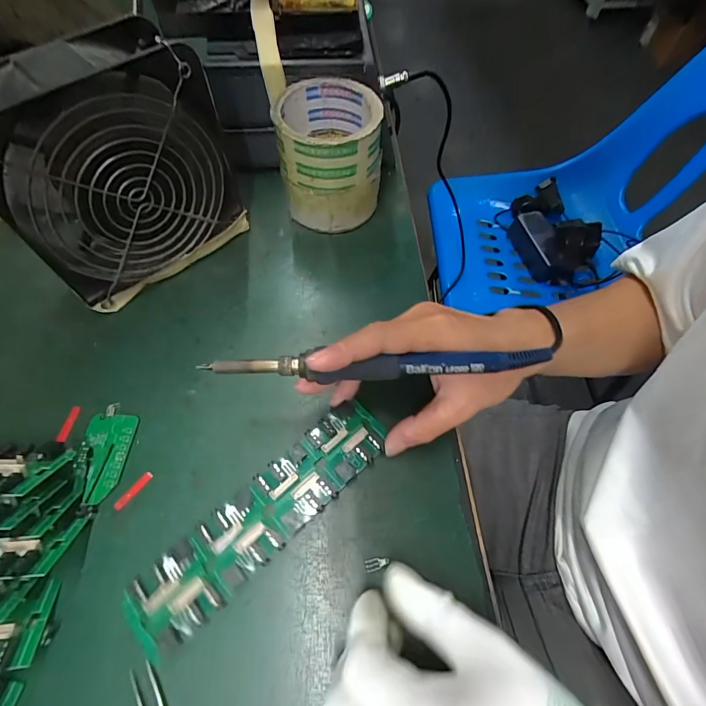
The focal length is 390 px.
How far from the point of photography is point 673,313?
29.9 cm

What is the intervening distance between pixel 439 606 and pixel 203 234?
0.316 meters

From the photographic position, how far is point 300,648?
21.5cm

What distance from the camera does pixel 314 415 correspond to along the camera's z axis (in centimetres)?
27.4

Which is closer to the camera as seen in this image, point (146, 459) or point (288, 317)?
point (146, 459)

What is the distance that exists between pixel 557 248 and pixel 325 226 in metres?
0.516

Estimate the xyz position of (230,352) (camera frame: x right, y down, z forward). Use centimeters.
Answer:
(-9.7, -0.1, 30.7)

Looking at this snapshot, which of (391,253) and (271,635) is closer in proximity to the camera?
(271,635)

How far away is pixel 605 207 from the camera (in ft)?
2.618

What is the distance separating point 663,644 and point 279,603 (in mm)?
268

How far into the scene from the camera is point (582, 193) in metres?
0.785

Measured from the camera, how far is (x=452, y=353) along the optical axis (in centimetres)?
23.3

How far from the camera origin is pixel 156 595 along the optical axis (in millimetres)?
220

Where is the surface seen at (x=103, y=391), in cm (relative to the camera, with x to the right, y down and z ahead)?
(-18.2, 2.8, 28.3)

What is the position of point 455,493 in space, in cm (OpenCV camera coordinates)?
(6.7, 9.2, 25.5)

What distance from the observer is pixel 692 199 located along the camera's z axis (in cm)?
65.9

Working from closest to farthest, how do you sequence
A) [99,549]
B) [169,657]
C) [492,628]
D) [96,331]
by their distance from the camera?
[492,628] < [169,657] < [99,549] < [96,331]

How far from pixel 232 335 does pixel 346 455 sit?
0.439ft

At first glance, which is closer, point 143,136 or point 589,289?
point 143,136

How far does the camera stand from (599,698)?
336 millimetres

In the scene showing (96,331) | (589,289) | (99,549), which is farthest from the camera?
(589,289)

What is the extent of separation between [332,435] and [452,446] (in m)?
0.083

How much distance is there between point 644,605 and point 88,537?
1.247 feet
